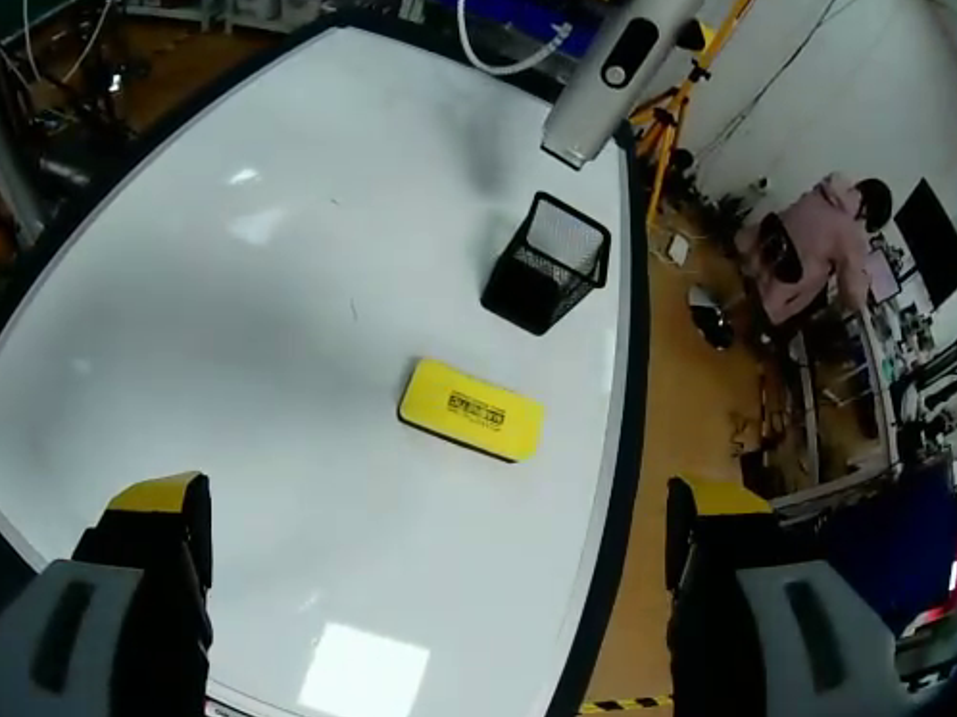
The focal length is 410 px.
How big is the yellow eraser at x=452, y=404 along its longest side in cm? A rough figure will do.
11 centimeters
